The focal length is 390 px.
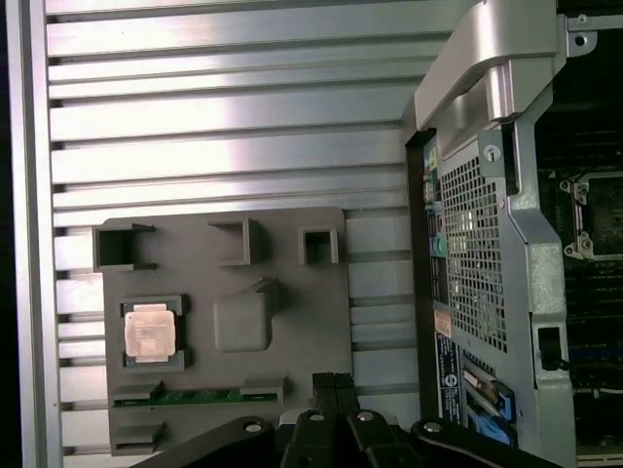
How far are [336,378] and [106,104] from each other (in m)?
0.337

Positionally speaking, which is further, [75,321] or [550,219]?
[75,321]

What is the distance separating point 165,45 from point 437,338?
360 millimetres

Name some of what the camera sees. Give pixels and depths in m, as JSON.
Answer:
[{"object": "green memory strip", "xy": [194, 396], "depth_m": 0.329}]

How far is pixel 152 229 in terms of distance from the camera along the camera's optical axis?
341 millimetres

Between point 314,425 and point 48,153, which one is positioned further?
point 48,153

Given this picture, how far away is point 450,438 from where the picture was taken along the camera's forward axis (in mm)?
103

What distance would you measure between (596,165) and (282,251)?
27.9 centimetres

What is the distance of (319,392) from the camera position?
0.461 feet

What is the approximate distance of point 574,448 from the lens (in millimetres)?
175

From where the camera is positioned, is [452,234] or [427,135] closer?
[452,234]

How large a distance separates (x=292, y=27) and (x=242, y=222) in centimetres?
19.2

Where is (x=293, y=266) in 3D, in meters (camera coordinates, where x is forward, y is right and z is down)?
(0.343, -0.014, 0.025)

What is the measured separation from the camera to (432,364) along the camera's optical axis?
0.329 metres

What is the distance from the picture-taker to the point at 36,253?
35.3 cm

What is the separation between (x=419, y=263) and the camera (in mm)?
331

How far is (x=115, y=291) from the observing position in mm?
344

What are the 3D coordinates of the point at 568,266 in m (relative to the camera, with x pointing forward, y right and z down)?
(0.325, 0.221, 0.024)
